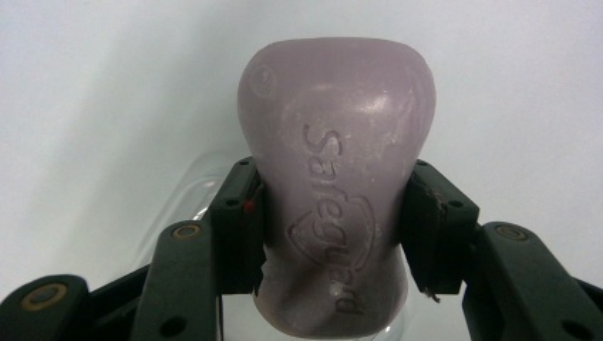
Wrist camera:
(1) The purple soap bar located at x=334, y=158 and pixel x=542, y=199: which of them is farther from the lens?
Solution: pixel x=542, y=199
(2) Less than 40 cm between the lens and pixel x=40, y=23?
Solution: yes
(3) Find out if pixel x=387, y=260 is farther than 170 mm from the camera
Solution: no
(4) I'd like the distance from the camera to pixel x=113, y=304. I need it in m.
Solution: 0.064 m
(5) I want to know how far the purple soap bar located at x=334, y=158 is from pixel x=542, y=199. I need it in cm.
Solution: 14.1 cm
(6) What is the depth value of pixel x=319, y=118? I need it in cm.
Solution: 7.3 cm
